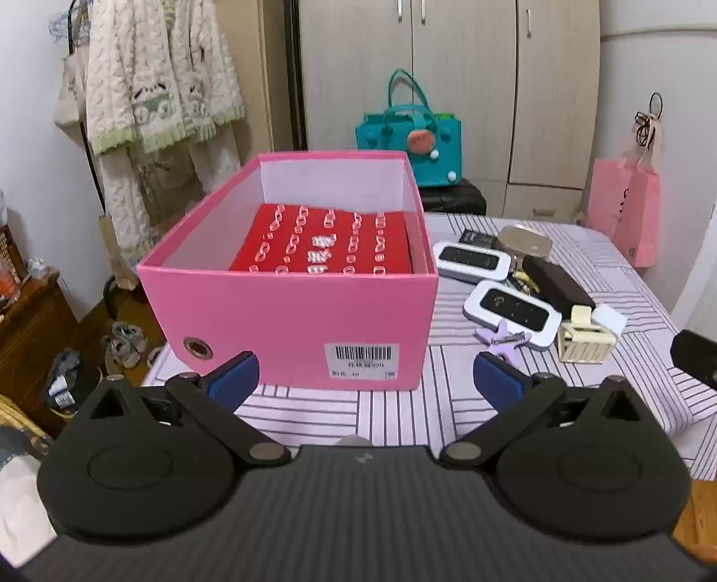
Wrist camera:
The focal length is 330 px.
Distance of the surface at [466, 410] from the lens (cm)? ~23.6 centimetres
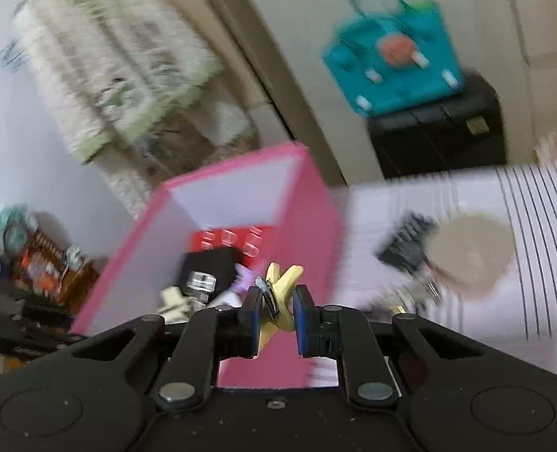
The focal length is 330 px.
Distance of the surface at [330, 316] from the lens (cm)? ~9.8 centimetres
